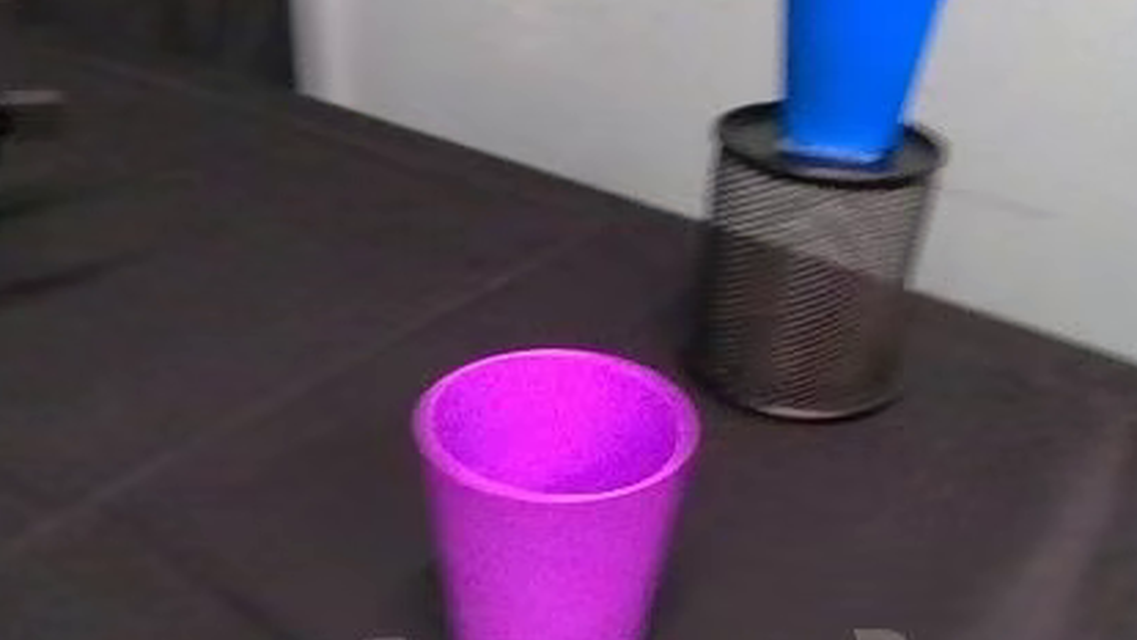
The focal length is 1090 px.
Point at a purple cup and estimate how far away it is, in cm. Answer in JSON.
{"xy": [556, 451], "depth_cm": 29.0}
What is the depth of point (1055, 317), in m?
0.736
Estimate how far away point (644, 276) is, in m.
0.507
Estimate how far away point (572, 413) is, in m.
0.285
